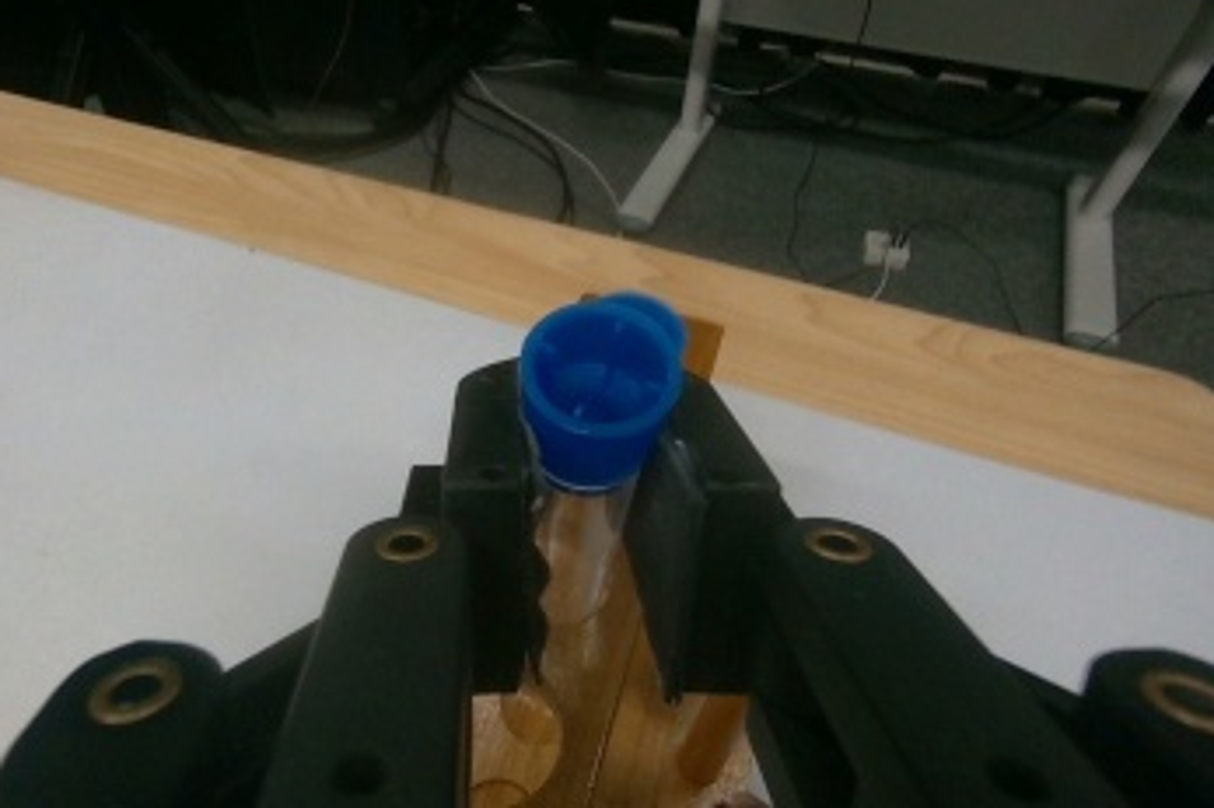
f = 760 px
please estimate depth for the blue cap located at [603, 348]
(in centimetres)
8.9 centimetres

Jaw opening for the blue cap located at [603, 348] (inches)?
0.7 inches

